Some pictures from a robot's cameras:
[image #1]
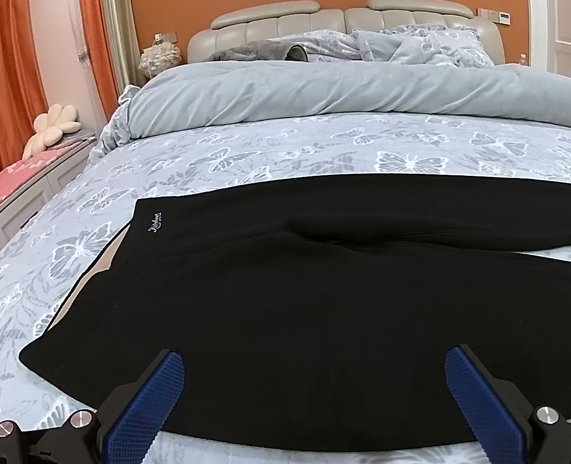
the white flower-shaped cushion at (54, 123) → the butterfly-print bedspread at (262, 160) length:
2034 mm
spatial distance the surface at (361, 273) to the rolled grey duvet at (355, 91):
721 mm
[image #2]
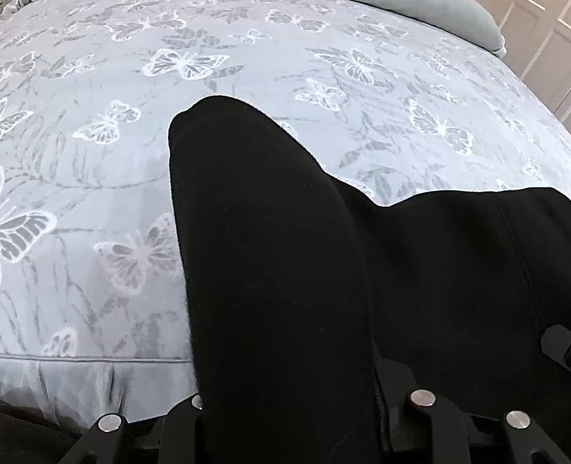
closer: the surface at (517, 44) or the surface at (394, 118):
The surface at (394, 118)
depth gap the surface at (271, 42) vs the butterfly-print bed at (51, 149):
205 mm
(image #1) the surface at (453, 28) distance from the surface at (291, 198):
1657 mm
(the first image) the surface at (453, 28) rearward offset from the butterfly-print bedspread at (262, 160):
707 mm
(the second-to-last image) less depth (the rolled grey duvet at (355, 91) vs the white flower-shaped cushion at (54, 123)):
The rolled grey duvet
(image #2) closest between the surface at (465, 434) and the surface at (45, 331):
The surface at (465, 434)
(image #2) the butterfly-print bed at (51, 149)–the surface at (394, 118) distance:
412 mm
